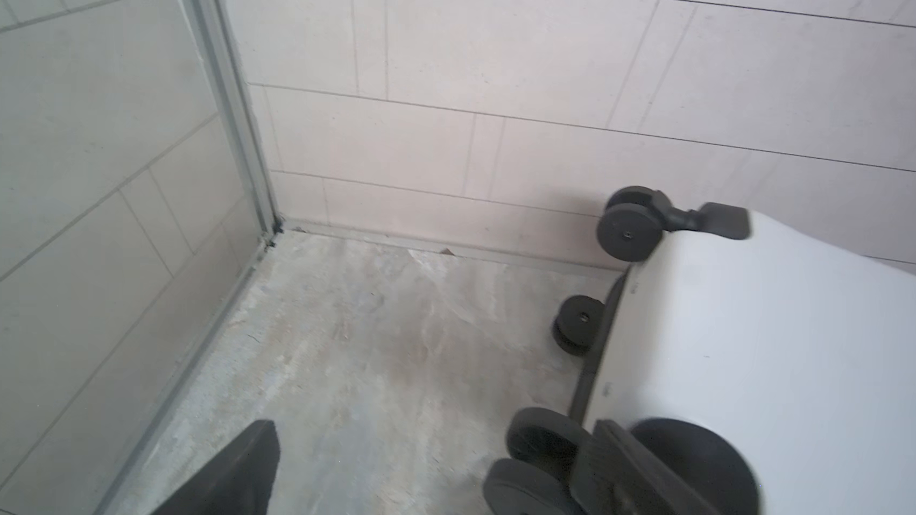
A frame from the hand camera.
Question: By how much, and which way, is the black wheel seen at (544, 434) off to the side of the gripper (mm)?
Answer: right by 58 mm

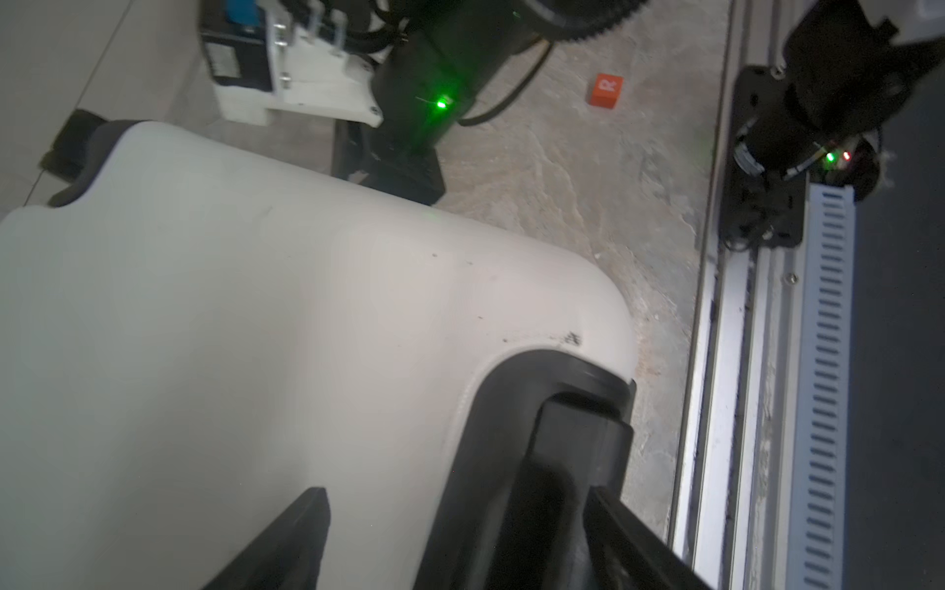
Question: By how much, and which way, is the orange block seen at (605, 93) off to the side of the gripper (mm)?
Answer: right by 170 mm

